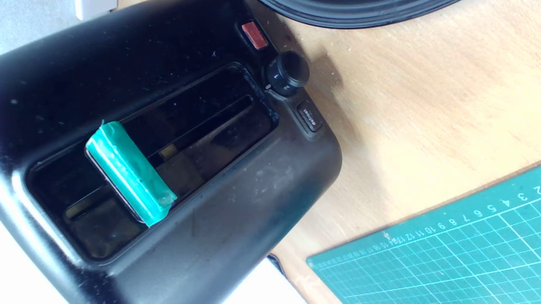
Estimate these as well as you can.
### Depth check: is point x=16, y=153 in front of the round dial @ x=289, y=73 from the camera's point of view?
Yes.

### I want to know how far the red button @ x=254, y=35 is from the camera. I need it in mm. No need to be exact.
248

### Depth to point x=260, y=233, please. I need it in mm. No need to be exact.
216

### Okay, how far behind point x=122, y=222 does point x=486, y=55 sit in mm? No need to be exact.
26

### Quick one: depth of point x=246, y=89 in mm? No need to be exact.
235

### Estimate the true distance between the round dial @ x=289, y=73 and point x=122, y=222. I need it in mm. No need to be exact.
152

